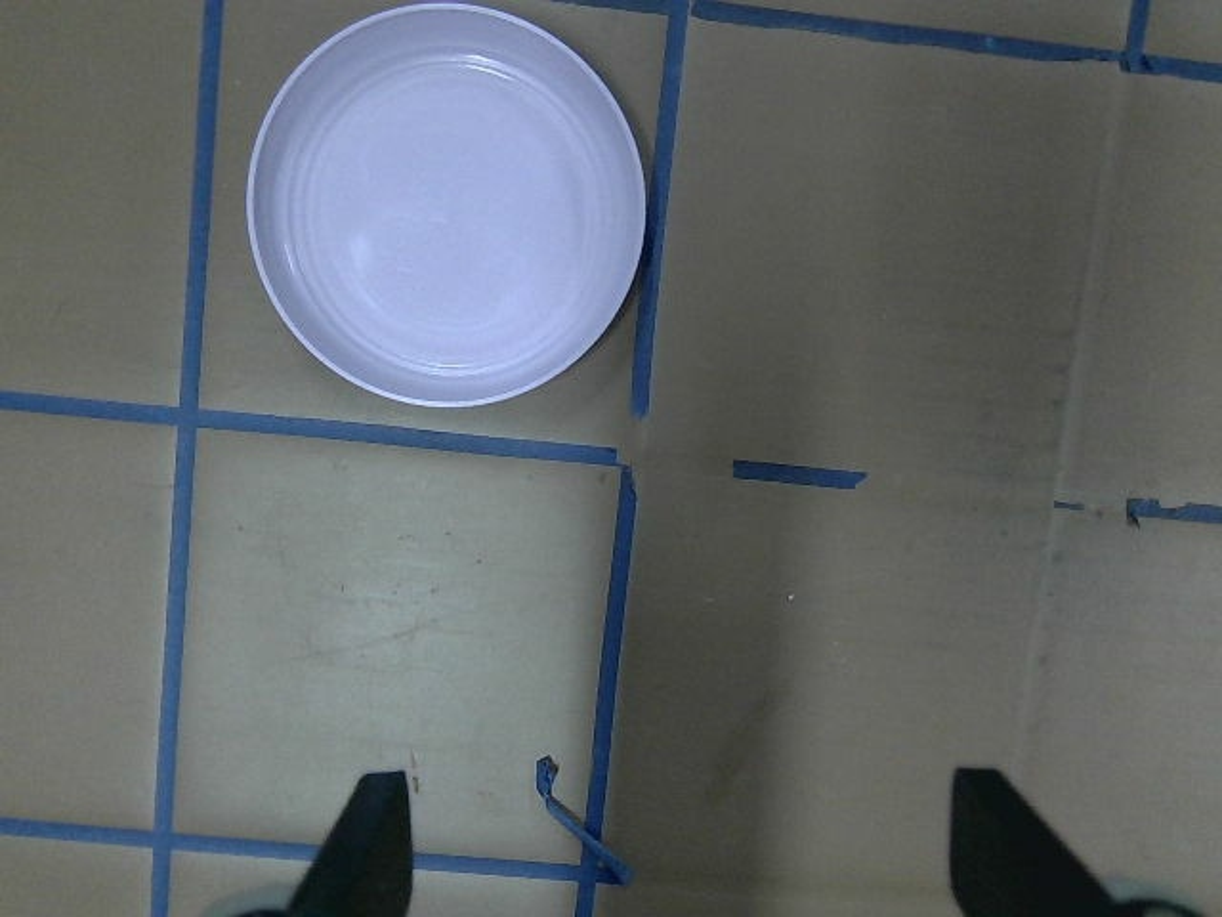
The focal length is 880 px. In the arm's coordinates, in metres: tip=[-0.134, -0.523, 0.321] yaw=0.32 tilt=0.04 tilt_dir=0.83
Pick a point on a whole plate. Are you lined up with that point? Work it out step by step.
Whole plate: at (447, 186)
Going straight down, the gripper lands at: (621, 514)
Offset right in the image ≈ -0.089 m
Offset up in the image ≈ 0.175 m
Image right, in the arm's axes = (cos(yaw), sin(yaw)) = (cos(0.32), sin(0.32)) = (0.949, 0.315)
Image up, in the arm's axes = (-sin(yaw), cos(yaw)) = (-0.315, 0.949)
Move = offset right × image right + offset up × image up = -0.089 × (0.949, 0.315) + 0.175 × (-0.315, 0.949) = (-0.140, 0.138) m
Goal = tip + move = (-0.134, -0.523) + (-0.140, 0.138) = (-0.274, -0.385) m
Length of the move = √((-0.140)² + 0.138²) = 0.197 m
Lined up (within 0.02 m)? 0.197 ≥ 0.02, so no
